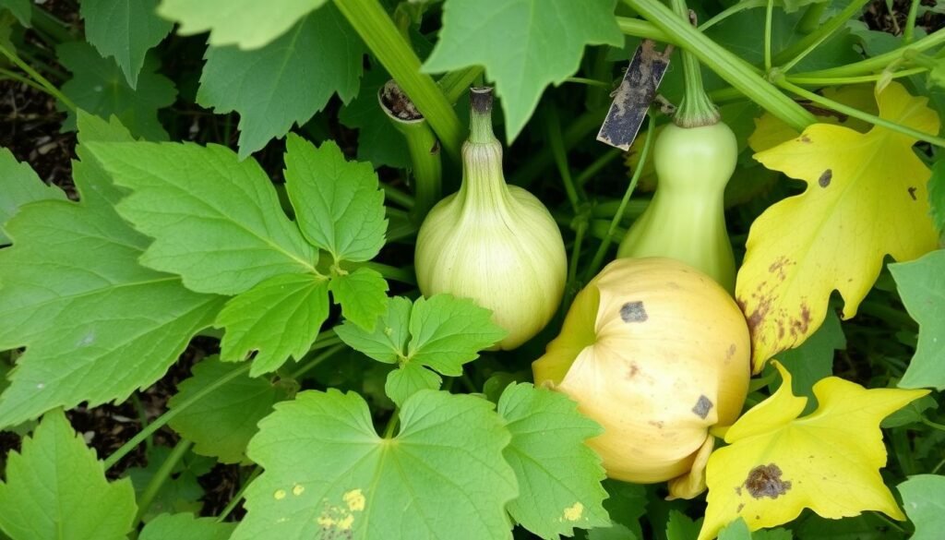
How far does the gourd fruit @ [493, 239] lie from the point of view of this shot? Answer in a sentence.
The picture puts the gourd fruit @ [493, 239] at a depth of 880 mm.
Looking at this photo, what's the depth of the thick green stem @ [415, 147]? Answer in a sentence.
The estimated depth of the thick green stem @ [415, 147] from the camera is 926 mm.
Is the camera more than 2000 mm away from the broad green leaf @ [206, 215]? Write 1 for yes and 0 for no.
0
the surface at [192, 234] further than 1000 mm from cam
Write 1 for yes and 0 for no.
0
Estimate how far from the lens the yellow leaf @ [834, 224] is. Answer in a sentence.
In camera coordinates, the yellow leaf @ [834, 224] has a depth of 868 mm.
